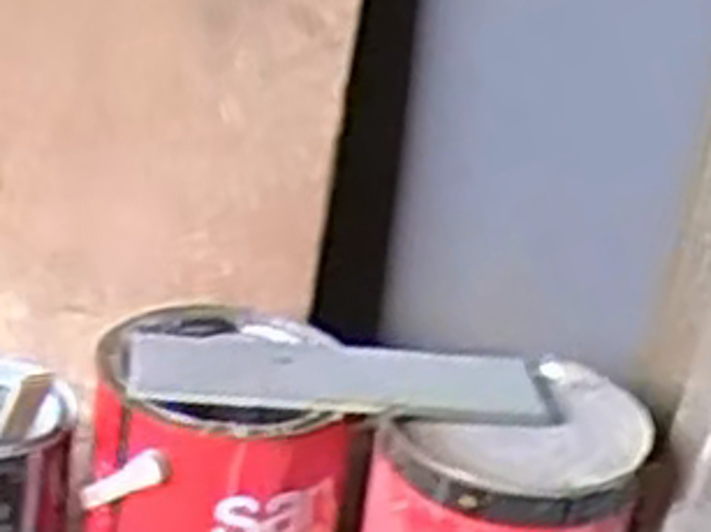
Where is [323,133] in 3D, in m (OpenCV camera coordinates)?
(-0.021, -0.086, 1.048)

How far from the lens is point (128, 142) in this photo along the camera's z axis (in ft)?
3.660

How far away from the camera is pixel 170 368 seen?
0.910 meters

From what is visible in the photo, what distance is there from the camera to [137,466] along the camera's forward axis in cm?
88.3

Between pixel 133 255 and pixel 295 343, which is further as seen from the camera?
pixel 133 255

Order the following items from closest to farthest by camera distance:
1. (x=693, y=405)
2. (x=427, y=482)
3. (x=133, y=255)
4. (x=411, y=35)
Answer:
(x=427, y=482) < (x=693, y=405) < (x=133, y=255) < (x=411, y=35)

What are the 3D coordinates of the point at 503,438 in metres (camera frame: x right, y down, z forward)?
(0.084, 0.098, 0.919)

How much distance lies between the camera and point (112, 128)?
1.110 metres

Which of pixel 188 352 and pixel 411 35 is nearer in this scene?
pixel 188 352

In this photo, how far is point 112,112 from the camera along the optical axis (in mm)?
1105

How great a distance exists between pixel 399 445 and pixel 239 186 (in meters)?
0.255

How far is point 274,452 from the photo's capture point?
0.881 metres

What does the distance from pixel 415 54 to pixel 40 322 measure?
0.377m

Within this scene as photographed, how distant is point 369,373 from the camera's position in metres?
0.943

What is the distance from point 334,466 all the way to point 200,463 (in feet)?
0.255

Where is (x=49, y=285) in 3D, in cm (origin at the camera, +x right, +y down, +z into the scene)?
(-20.5, 1.3, 108.8)

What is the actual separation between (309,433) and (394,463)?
0.053 metres

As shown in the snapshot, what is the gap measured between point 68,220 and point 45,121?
2.71 inches

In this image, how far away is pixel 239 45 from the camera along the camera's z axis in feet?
3.411

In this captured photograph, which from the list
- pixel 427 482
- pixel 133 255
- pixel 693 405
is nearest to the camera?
pixel 427 482

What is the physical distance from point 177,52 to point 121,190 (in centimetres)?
12.0

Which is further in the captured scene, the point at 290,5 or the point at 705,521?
the point at 290,5

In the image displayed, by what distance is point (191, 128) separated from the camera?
1096 millimetres
